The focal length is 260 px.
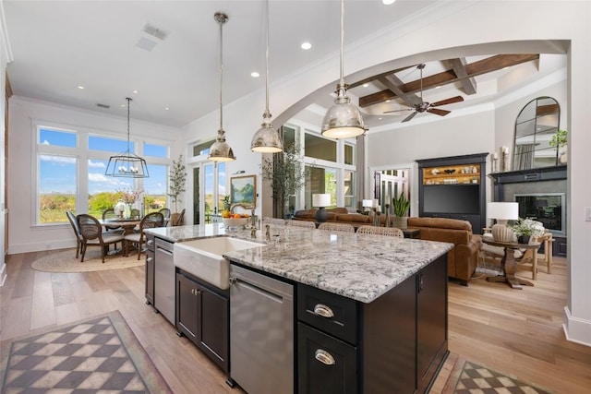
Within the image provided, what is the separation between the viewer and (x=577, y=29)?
7.52ft

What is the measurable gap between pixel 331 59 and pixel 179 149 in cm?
603

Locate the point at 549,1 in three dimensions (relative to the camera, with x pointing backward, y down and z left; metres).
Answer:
(-2.40, -1.81, -2.36)

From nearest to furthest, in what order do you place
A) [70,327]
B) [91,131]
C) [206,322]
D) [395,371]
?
1. [395,371]
2. [206,322]
3. [70,327]
4. [91,131]

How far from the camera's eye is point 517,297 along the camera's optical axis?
329cm

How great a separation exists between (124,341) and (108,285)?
1.82 meters

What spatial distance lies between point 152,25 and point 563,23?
4459mm

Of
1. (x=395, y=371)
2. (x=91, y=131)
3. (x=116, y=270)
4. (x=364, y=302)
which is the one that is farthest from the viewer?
(x=91, y=131)

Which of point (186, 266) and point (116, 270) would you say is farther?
point (116, 270)

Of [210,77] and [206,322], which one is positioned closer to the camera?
[206,322]

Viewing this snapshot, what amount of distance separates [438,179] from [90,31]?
329 inches

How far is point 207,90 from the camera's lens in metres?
5.45

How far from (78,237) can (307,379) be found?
19.1 feet

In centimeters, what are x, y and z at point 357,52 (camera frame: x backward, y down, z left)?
(-374, -210, -90)

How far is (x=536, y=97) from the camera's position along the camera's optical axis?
5.74m

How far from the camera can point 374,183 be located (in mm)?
9094

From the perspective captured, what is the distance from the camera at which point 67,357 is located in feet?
6.91

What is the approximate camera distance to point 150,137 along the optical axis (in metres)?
7.75

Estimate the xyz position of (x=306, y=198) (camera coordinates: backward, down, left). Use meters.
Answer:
(-6.95, 0.05, -0.29)

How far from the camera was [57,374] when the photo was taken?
192 cm

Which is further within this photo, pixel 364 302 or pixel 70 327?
pixel 70 327

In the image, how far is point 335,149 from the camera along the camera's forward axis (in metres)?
8.15

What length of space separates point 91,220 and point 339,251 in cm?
518
